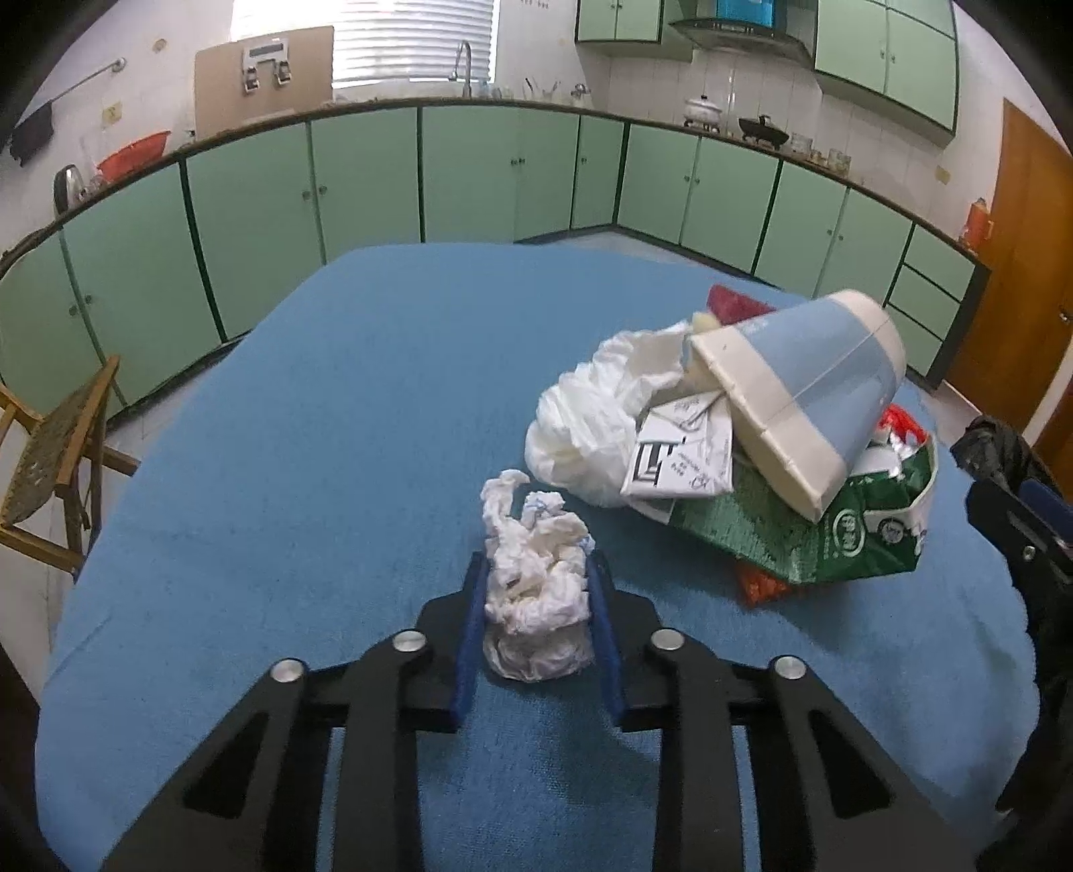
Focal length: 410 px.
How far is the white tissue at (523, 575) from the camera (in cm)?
11.5
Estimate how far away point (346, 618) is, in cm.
11.9
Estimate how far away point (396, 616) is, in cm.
12.2
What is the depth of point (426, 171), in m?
1.256
